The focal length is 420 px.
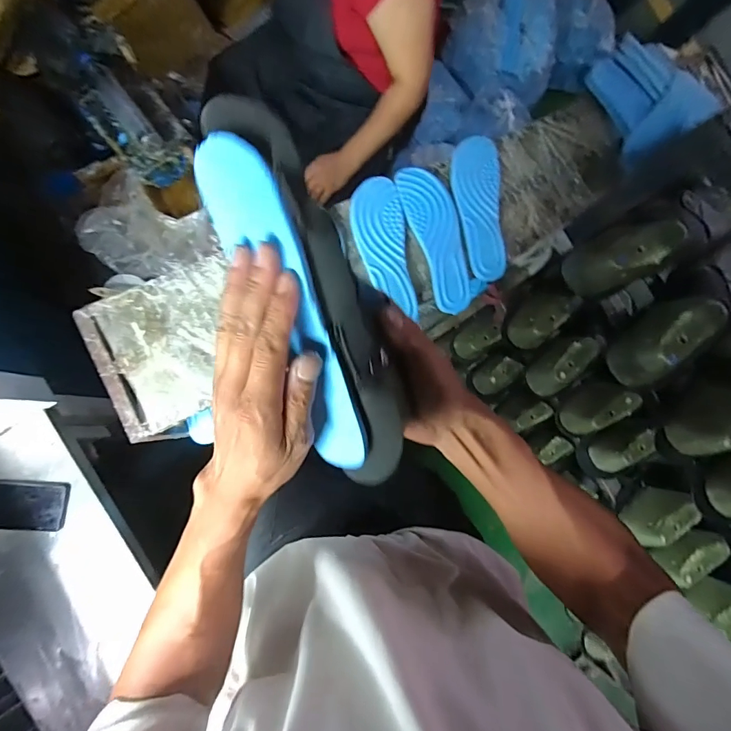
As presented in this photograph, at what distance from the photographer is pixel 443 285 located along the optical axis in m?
0.646

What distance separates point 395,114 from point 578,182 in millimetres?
470

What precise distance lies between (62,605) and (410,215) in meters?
0.829

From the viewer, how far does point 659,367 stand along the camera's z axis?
1.606 feet

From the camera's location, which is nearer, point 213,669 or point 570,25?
point 213,669

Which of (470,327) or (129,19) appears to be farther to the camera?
(129,19)

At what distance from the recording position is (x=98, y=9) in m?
1.062

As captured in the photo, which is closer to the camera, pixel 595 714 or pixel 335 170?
pixel 595 714

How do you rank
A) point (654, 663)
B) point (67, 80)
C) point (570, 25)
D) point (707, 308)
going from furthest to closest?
point (570, 25) > point (67, 80) > point (707, 308) > point (654, 663)

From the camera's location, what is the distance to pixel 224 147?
262 millimetres

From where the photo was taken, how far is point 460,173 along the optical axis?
0.671m

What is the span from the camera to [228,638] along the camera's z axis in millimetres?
378

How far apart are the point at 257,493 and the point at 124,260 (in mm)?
793

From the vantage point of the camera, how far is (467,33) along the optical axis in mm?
1387

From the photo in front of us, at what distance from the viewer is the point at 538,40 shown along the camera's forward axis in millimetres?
1322

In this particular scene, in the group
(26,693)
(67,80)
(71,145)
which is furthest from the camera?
(71,145)

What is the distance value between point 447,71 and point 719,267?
124.6 cm

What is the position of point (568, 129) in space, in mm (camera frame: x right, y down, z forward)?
(346, -401, 711)

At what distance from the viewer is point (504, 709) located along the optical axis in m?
0.244

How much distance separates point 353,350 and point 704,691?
0.297m

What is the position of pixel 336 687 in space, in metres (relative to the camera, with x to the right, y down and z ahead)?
(-0.020, 0.222, 0.288)

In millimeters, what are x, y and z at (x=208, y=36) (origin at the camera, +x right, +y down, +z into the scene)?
(-494, -1039, 1317)

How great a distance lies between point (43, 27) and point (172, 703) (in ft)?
3.632
